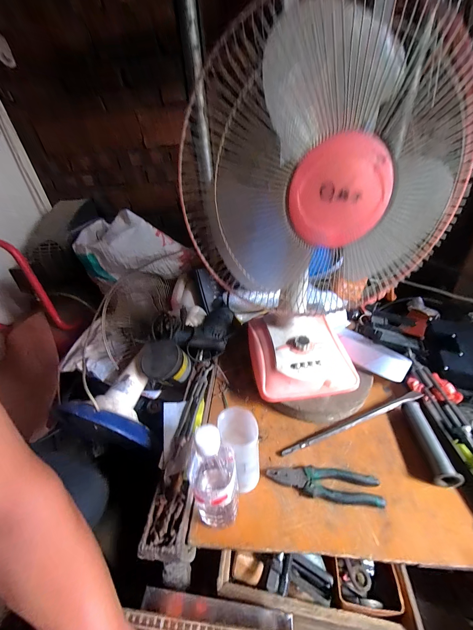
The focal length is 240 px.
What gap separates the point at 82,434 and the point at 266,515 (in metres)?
0.50

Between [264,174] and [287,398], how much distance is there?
432 millimetres

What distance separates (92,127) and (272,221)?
32.56 inches

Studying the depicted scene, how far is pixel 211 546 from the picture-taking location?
14.64 inches

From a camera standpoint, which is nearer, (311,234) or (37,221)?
(311,234)

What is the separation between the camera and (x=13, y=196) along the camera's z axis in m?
0.70

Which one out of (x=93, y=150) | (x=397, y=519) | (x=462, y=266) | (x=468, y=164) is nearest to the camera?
(x=468, y=164)

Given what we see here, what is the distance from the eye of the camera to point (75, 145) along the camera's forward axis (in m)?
0.81

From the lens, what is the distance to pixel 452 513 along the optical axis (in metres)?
0.37

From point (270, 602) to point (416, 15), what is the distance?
3.245 ft

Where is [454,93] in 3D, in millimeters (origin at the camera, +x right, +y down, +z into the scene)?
(272, -276, 297)

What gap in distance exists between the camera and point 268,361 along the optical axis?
1.822 feet

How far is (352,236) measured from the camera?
31.0cm

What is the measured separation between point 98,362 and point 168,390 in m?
0.20

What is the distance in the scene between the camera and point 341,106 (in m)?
0.47

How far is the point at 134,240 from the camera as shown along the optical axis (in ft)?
2.01

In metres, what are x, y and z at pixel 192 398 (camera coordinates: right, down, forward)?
(-0.101, 0.189, 0.543)

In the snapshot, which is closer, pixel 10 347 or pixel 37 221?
pixel 10 347

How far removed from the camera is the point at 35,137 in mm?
747

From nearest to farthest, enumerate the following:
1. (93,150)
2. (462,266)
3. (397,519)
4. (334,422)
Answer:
(397,519), (334,422), (462,266), (93,150)

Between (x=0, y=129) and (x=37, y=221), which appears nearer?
(x=0, y=129)

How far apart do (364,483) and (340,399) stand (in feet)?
0.50

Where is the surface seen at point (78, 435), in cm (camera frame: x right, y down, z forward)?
(-40.8, 31.2, 61.6)
